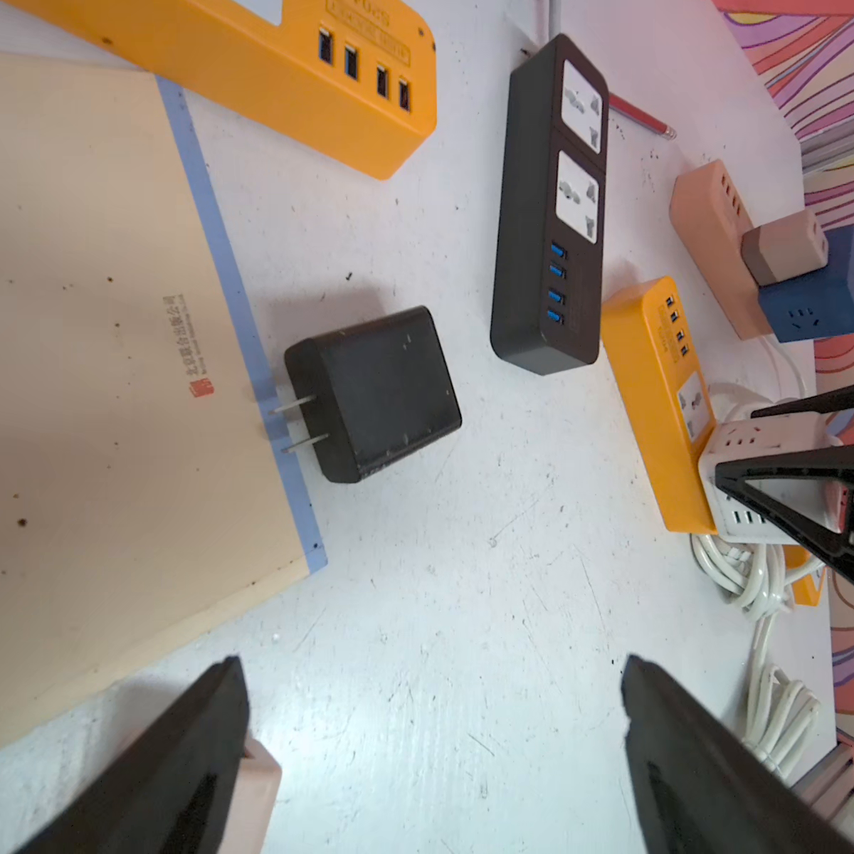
Give the up/down error between the gripper's forward axis and the pink charger at [261, 784], measured in the wrist camera view. Measure in centimetres. Positive means down.
5.6
to point at the black charger at [371, 393] how must the gripper move in left right and up down
Measure in centimetres. Positive means right and down.
(-2.0, -2.2)
left or right of the gripper, the pink charger at [261, 784]?
left
tool tip to the white cube plug at [756, 443], distance please
Measure in centimetres.
26.9
Along the gripper's forward direction, how far do the fingertips have left to the black charger at [371, 393] in centimetres?
8.8
How far ahead of the fingertips, along the approach axis, is the pink charger at [261, 784] in centimetres?
1.3
